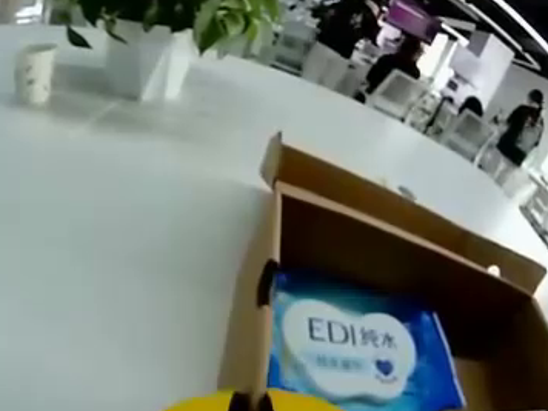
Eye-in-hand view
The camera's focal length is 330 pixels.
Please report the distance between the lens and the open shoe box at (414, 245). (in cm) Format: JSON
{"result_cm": 22.6}
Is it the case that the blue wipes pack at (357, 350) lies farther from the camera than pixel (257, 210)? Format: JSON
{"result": false}
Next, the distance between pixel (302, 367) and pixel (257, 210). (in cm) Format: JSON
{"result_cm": 18.9}
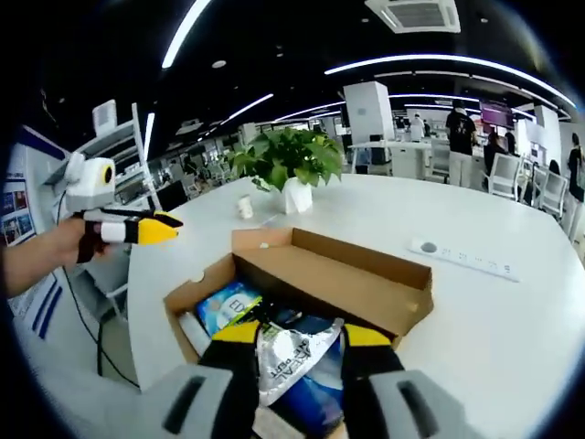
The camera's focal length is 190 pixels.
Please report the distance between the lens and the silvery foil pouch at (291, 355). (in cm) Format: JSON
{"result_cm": 16.1}
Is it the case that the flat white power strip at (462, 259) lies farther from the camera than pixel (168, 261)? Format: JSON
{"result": false}
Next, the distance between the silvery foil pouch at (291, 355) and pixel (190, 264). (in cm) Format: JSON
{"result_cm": 44.8}
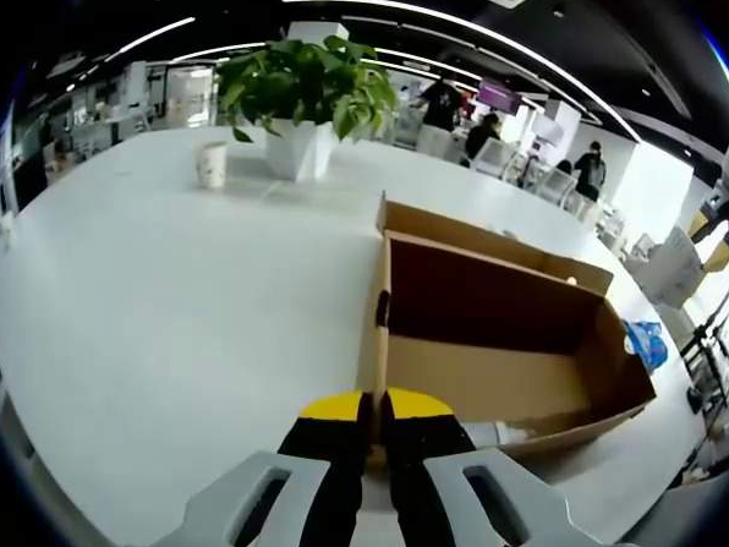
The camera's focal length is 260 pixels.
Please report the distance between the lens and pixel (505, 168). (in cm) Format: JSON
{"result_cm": 234.7}
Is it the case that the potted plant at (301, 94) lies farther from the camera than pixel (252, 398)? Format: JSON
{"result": true}
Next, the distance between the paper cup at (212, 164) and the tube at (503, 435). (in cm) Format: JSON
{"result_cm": 55.5}
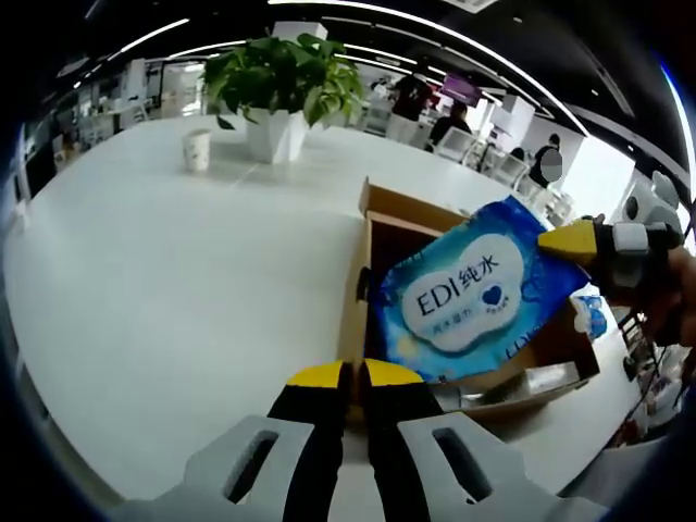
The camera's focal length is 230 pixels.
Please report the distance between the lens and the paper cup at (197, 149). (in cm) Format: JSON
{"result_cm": 34.2}
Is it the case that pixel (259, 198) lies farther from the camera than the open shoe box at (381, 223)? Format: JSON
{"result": true}
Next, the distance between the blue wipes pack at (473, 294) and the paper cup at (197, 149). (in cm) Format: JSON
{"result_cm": 51.1}
